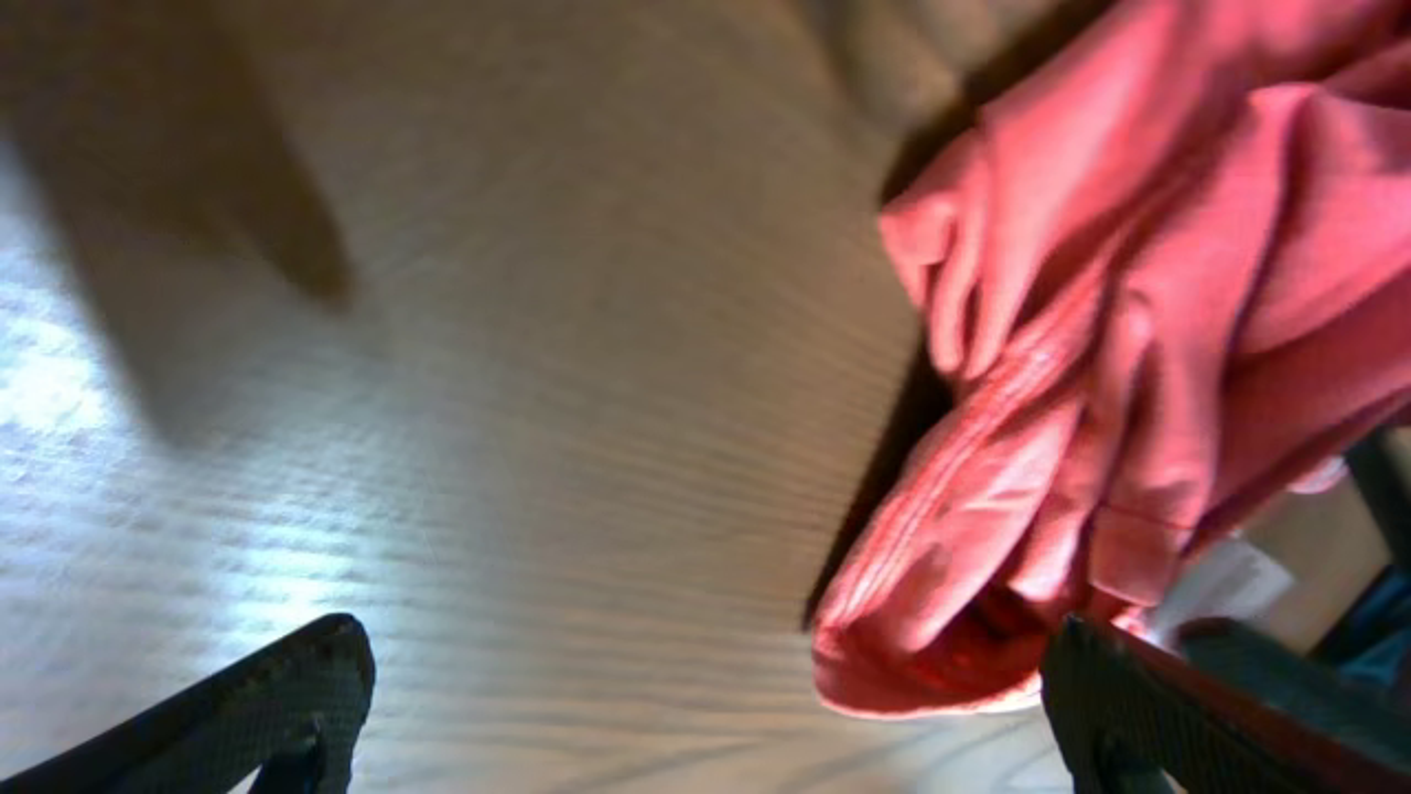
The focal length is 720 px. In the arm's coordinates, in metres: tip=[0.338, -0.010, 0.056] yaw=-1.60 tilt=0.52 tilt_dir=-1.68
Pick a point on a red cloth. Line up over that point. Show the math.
Red cloth: at (1149, 234)
Where the gripper would land: (540, 421)
Error right in the picture: about 0.128 m
Error up in the picture: about 0.033 m
Picture right, in the arm's axes = (cos(yaw), sin(yaw)) = (cos(-1.60), sin(-1.60)) = (-0.029, -1.000)
Picture up, in the arm's axes = (-sin(yaw), cos(yaw)) = (1.000, -0.029)
Move = error right * picture right + error up * picture up = 0.128 * (-0.029, -1.000) + 0.033 * (1.000, -0.029) = (0.029, -0.129) m
New position = tip + move = (0.338, -0.010) + (0.029, -0.129) = (0.367, -0.139) m
Distance to move = sqrt(0.029^2 + (-0.129)^2) = 0.132 m
Already lined up (within 0.02 m)? 0.132 >= 0.02, so no
